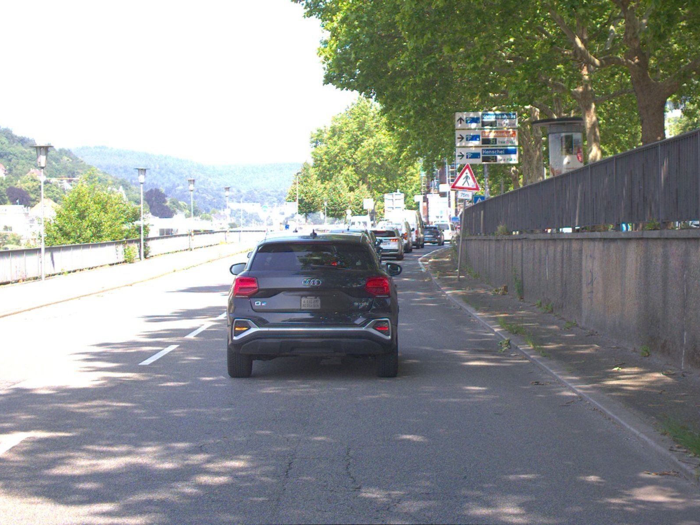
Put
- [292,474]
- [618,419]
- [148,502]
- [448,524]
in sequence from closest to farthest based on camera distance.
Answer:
1. [448,524]
2. [148,502]
3. [292,474]
4. [618,419]

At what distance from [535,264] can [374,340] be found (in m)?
15.6

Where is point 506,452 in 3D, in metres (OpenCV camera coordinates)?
(1.09, 1.31, 10.45)

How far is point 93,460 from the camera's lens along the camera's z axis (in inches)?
392

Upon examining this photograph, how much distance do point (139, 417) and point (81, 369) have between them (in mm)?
4893

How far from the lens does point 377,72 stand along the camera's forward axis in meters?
44.9

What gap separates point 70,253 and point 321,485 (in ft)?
140

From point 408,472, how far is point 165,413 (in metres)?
3.63

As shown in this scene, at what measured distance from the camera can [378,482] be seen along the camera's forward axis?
918 cm

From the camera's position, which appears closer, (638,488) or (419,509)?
(419,509)

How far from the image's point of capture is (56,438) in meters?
11.0

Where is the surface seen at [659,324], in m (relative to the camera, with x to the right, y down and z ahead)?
(3.51, 0.70, 16.99)

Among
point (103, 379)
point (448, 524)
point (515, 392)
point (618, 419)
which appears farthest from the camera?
point (103, 379)

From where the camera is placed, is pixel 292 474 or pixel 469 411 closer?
pixel 292 474

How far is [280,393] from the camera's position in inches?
559

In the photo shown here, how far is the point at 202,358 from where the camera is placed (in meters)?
18.0

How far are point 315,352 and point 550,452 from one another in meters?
4.97

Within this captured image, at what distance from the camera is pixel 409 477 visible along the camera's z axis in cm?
933

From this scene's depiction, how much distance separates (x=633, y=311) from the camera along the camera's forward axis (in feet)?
60.8

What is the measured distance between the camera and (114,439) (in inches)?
434

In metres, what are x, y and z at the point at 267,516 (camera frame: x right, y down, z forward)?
(-0.44, 1.36, 8.07)

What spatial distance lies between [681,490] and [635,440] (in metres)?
2.11

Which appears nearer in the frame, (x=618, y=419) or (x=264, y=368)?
(x=618, y=419)
